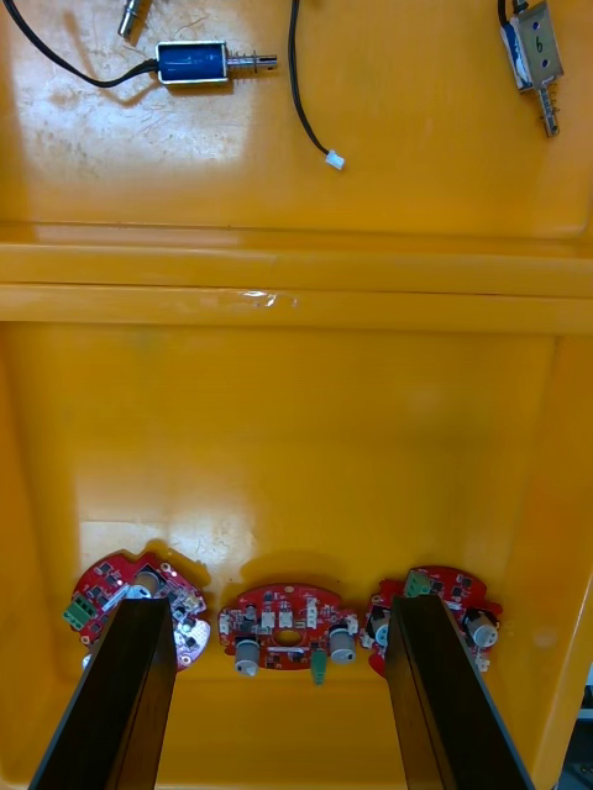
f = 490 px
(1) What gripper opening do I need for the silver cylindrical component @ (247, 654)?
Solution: Probably around 1.5 cm.
